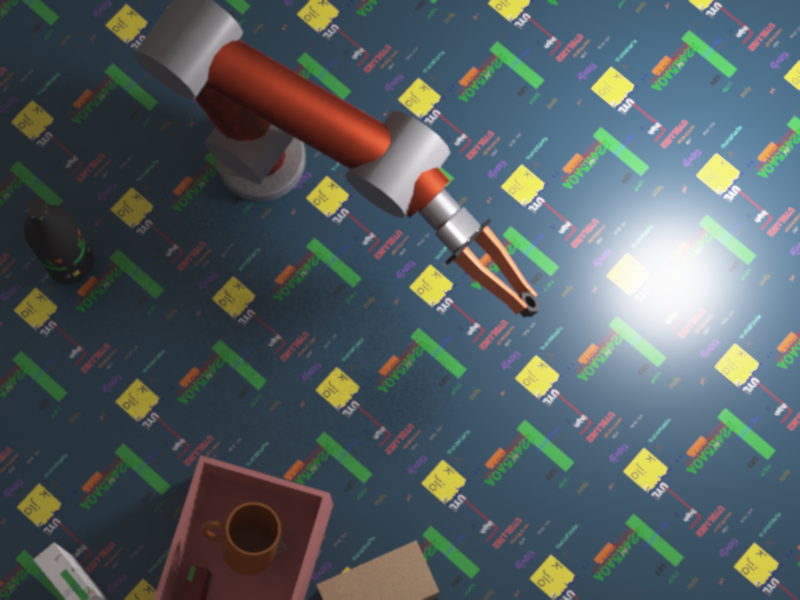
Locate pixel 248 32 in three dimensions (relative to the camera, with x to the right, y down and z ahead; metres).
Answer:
(-0.244, -0.431, 3.394)

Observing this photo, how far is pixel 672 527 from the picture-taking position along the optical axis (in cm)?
320.1

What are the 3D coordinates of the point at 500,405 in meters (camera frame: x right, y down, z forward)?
(0.155, 0.163, 3.247)

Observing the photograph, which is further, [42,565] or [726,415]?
[726,415]

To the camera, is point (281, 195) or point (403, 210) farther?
point (281, 195)

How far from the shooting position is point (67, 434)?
3.24 meters

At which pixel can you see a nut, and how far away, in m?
(529, 304), 3.106 m

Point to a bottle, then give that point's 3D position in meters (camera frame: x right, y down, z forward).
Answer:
(57, 242), at (-0.504, -0.085, 3.101)

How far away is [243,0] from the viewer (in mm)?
3407

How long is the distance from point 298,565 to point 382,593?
151 mm

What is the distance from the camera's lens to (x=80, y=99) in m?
3.37

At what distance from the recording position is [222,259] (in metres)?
3.31

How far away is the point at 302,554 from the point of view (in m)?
3.19

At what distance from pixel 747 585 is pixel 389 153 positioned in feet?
2.79

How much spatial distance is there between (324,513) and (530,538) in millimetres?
327

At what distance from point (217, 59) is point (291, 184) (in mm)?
387

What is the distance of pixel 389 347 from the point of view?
3.27m

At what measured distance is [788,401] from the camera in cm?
324.6

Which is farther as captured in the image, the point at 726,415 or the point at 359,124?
the point at 726,415
